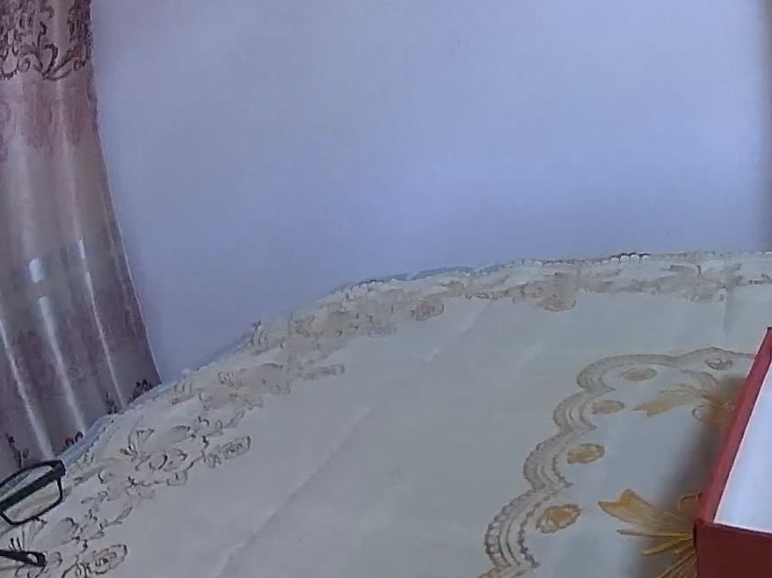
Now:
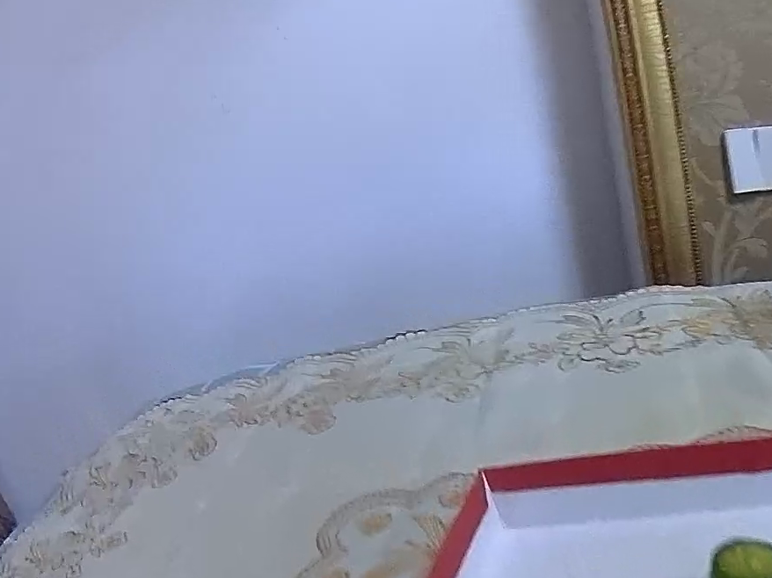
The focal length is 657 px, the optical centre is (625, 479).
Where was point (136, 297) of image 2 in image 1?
[338, 192]
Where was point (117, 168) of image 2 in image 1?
[338, 67]
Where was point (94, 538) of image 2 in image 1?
[303, 368]
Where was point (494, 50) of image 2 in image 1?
[725, 23]
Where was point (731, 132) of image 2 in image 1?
out of view
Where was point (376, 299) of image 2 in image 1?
[582, 234]
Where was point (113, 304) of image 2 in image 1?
[313, 195]
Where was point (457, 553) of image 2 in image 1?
[756, 382]
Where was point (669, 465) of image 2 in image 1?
out of view
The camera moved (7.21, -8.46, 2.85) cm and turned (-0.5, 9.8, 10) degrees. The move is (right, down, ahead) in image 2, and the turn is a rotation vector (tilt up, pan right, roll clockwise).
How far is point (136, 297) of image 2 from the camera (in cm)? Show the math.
Same point in image 1: (338, 192)
Lens distortion: too large to triangulate
Depth by eye ≈ 74.8 cm
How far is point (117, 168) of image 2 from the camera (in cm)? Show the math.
Same point in image 1: (338, 67)
Lens distortion: too large to triangulate
Depth by eye ≈ 65.1 cm
